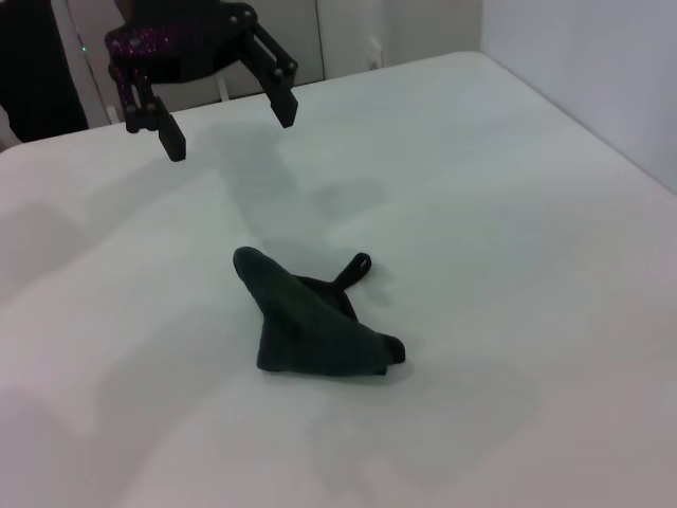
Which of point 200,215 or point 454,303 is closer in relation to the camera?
point 454,303

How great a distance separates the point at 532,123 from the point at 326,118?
219 mm

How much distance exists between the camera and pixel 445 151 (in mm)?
640

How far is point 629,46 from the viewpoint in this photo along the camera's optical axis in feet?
1.855

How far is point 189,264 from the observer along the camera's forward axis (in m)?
0.532

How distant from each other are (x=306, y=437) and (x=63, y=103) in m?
1.010

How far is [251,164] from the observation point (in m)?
0.642

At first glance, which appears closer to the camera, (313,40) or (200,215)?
(200,215)

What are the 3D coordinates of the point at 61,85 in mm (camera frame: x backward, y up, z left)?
(-1170, 309, 513)

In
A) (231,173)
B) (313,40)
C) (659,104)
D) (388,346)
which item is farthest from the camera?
(313,40)

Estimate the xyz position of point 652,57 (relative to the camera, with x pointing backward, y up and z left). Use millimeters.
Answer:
(-544, 167, -258)

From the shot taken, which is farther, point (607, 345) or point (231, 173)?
point (231, 173)

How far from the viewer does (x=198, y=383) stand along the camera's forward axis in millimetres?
436

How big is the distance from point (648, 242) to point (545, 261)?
0.285 ft

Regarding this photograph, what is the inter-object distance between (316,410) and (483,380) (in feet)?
0.366

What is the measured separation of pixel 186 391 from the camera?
43.2cm

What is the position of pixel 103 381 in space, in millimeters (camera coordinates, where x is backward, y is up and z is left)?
(-442, -86, 166)

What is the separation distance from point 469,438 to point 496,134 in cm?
36.4

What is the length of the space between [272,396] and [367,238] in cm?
17.4

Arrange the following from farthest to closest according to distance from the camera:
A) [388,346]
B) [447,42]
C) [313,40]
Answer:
[313,40], [447,42], [388,346]

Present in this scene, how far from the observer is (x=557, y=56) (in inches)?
26.29

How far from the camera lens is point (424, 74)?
77.3 cm

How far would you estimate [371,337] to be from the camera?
42.0cm
